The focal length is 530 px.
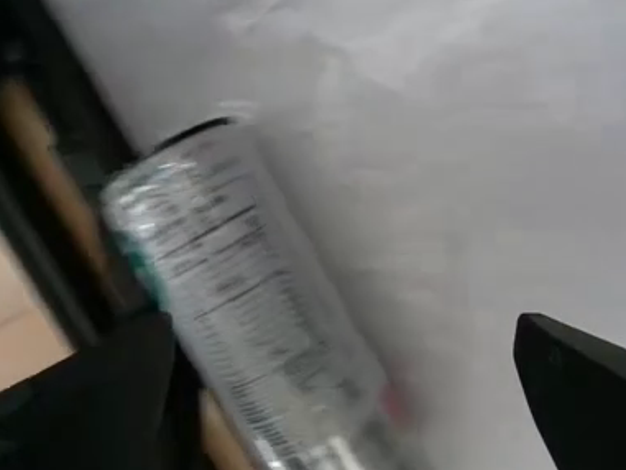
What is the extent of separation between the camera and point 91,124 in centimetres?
20.6

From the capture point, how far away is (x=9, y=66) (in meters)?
0.206

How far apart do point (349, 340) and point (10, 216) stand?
157 mm

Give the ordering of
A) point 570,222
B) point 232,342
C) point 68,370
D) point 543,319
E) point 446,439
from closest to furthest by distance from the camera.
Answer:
1. point 68,370
2. point 543,319
3. point 232,342
4. point 570,222
5. point 446,439

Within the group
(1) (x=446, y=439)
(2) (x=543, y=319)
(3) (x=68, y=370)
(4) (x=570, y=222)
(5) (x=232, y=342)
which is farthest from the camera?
(1) (x=446, y=439)

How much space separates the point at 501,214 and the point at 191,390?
12.7 cm

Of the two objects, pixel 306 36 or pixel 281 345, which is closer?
pixel 281 345

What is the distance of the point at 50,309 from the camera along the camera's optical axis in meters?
0.237

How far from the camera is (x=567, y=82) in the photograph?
0.175 m

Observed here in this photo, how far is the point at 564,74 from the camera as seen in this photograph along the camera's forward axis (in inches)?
6.88

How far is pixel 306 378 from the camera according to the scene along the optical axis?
0.168 m

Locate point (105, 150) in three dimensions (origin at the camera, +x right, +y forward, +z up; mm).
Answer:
(-82, 207, 34)

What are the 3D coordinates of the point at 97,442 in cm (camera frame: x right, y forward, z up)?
(-3.0, 7.3, -2.9)

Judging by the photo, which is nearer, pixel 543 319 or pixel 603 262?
pixel 543 319

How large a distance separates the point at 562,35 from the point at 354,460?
0.151m

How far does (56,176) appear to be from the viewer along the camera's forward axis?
226 millimetres

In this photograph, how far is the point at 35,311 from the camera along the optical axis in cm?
25.1

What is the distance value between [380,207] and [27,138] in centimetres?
15.2

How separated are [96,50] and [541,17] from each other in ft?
0.540

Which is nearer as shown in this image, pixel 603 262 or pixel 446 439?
pixel 603 262

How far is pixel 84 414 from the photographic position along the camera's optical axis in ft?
0.226

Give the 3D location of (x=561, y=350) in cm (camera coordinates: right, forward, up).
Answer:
(4.1, 9.0, -1.9)
